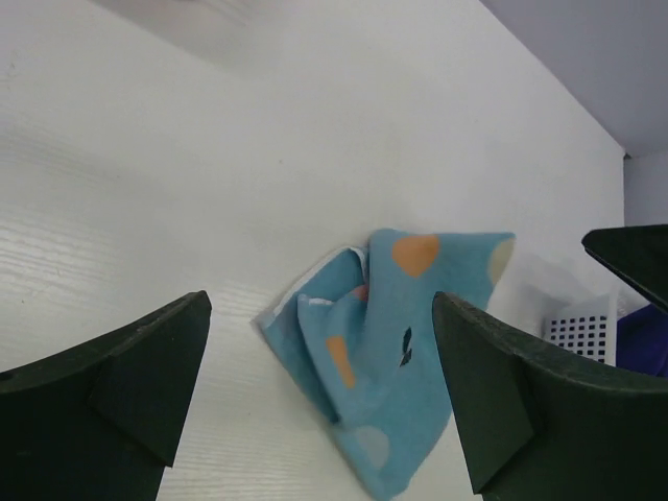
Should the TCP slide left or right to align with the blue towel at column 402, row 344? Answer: Right
